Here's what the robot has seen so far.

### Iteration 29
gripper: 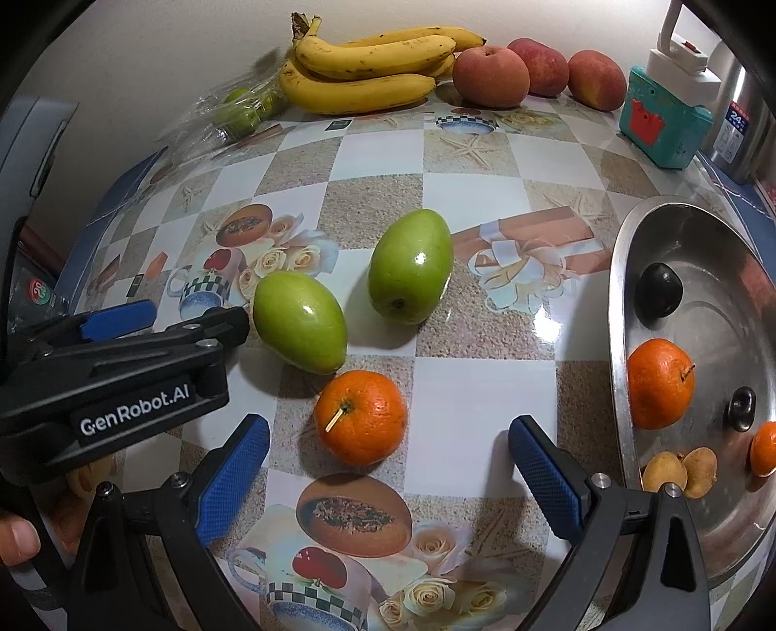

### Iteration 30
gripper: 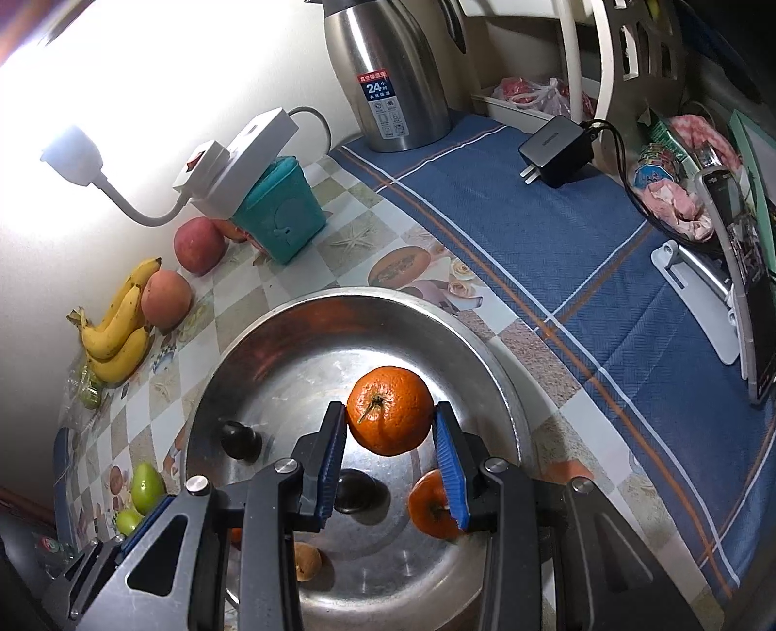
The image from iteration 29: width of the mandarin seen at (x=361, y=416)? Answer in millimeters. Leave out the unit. 34
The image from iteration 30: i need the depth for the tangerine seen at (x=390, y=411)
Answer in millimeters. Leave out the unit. 106
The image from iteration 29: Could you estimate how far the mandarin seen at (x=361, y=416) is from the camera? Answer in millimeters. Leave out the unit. 100
